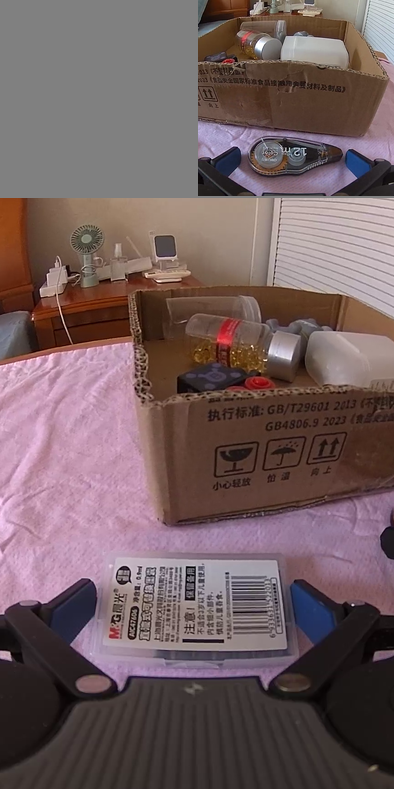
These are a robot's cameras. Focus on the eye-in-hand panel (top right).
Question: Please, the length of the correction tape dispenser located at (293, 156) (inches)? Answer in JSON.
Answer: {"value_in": 3.4}

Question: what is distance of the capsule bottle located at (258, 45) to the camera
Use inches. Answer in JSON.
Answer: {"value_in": 8.7}

